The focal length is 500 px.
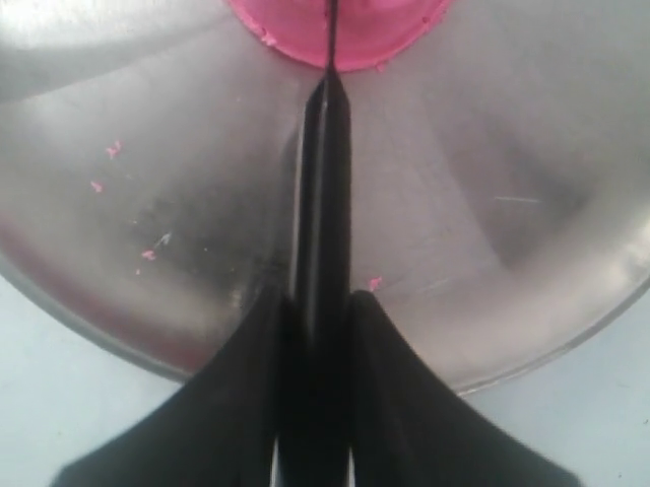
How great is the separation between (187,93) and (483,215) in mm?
94

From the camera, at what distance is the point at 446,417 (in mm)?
72

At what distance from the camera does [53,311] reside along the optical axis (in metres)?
0.133

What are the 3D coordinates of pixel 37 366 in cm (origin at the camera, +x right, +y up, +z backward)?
(-7.9, -4.1, -14.0)

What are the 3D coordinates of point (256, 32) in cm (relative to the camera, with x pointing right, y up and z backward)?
(-1.9, 5.3, -14.4)

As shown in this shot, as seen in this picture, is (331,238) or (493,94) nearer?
(331,238)

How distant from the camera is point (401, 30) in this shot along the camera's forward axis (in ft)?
0.483

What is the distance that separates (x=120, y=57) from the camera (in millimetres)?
139

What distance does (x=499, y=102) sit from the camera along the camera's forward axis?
6.05 inches

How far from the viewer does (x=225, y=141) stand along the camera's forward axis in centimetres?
14.3

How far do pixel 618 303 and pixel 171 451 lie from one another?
5.53 inches

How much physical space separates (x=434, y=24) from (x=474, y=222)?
6.1 cm

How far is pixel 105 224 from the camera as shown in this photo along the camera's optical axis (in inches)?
5.33

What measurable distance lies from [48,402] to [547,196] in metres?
0.156

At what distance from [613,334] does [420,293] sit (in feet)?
0.226

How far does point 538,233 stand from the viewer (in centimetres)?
15.2

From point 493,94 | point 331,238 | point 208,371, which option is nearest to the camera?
point 208,371

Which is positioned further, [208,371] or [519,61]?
[519,61]

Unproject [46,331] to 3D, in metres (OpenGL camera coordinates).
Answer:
(-0.077, -0.031, -0.141)

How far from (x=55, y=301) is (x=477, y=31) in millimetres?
141

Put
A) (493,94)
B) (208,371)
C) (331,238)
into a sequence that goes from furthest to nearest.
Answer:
(493,94)
(331,238)
(208,371)

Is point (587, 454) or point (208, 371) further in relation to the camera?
point (587, 454)

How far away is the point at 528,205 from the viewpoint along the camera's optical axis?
153 millimetres
